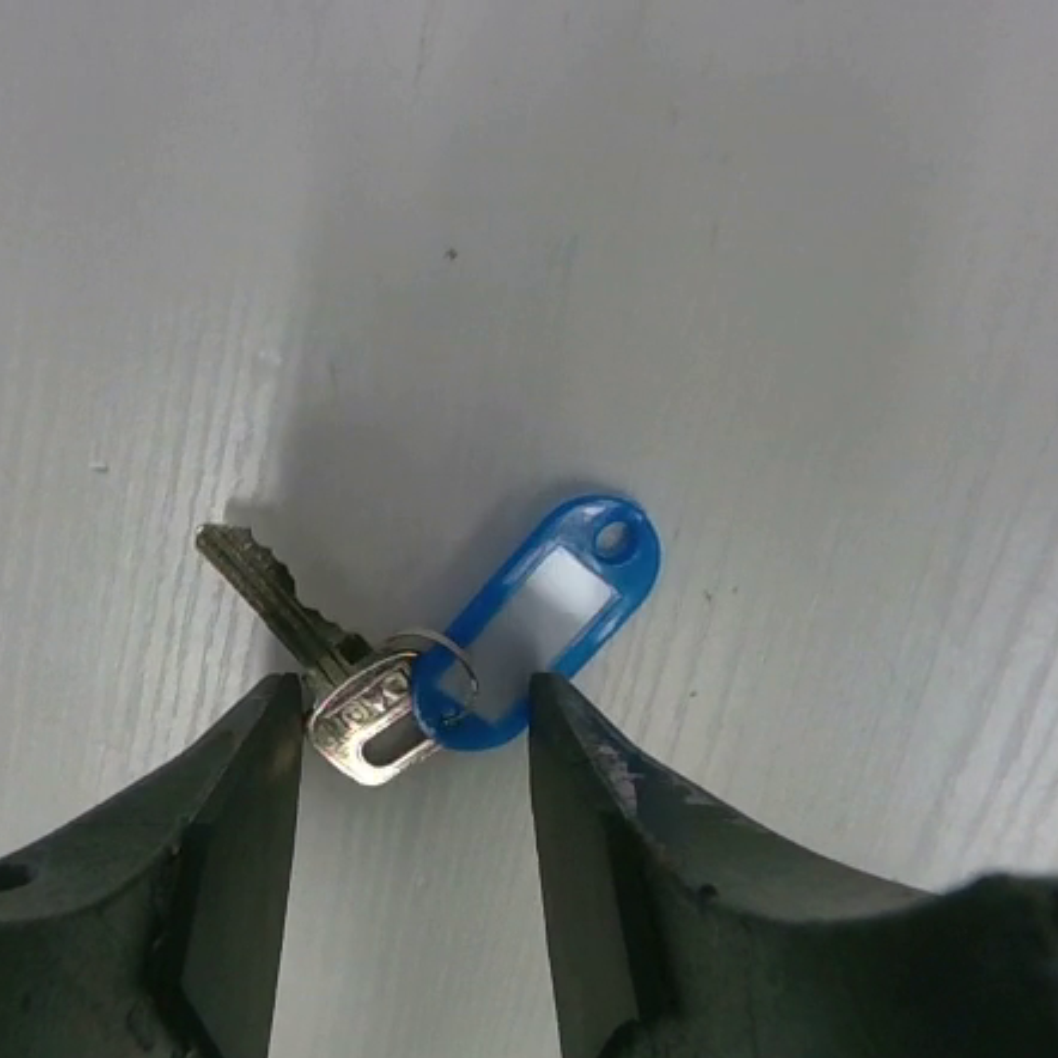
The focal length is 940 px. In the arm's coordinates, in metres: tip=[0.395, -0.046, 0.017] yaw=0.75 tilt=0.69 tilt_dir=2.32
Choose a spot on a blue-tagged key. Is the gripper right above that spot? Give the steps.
Blue-tagged key: pixel (365, 707)
Spot straight below the gripper: (411, 693)
Error right in the picture ≈ -0.008 m
Error up in the picture ≈ -0.003 m
Picture right, in the arm's axes = (cos(yaw), sin(yaw)) = (cos(0.75), sin(0.75)) = (0.732, 0.682)
Picture up, in the arm's axes = (-sin(yaw), cos(yaw)) = (-0.682, 0.732)
Move = error right * picture right + error up * picture up = -0.008 * (0.732, 0.682) + (-0.003) * (-0.682, 0.732) = (-0.004, -0.008) m
Goal = tip + move = (0.395, -0.046) + (-0.004, -0.008) = (0.391, -0.054) m
Length of the move = sqrt((-0.004)^2 + (-0.008)^2) = 0.009 m
Lined up (within 0.02 m)? 0.009 < 0.02, so yes
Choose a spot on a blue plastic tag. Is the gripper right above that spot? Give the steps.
Blue plastic tag: pixel (544, 611)
Spot straight below the gripper: (411, 693)
Error right in the picture ≈ 0.021 m
Error up in the picture ≈ 0.012 m
Picture right, in the arm's axes = (cos(yaw), sin(yaw)) = (cos(0.75), sin(0.75)) = (0.732, 0.682)
Picture up, in the arm's axes = (-sin(yaw), cos(yaw)) = (-0.682, 0.732)
Move = error right * picture right + error up * picture up = 0.021 * (0.732, 0.682) + 0.012 * (-0.682, 0.732) = (0.007, 0.023) m
Goal = tip + move = (0.395, -0.046) + (0.007, 0.023) = (0.402, -0.023) m
Length of the move = sqrt(0.007^2 + 0.023^2) = 0.024 m
Lined up (within 0.02 m)? 0.024 >= 0.02, so no
